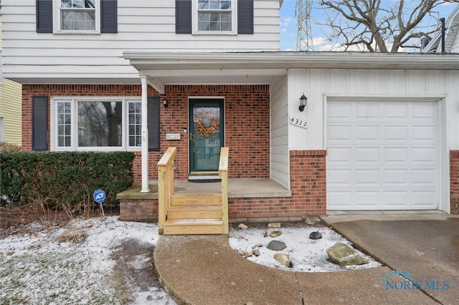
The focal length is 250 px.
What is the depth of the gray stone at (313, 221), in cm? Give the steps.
Opposite edges: (304, 221), (320, 221)
Physical size ≈ 28.6 cm
Size in pixels = 320 − 304 = 16 px
Distance = focal length × physical size / size in pixels = 250 × 28.6 / 16 = 446.9 cm
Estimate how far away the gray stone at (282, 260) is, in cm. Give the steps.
Opposite edges: (274, 255), (290, 262)
Physical size ≈ 21.8 cm
Size in pixels = √((290 − 274)² + (262 − 255)²) = 17 px
Distance = focal length × physical size / size in pixels = 250 × 21.8 / 17 = 320.6 cm
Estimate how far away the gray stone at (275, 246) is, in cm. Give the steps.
Opposite edges: (267, 244), (286, 246)
Physical size ≈ 25.5 cm
Size in pixels = √((286 − 267)² + (246 − 244)²) = 19 px
Distance = focal length × physical size / size in pixels = 250 × 25.5 / 19 = 335.5 cm
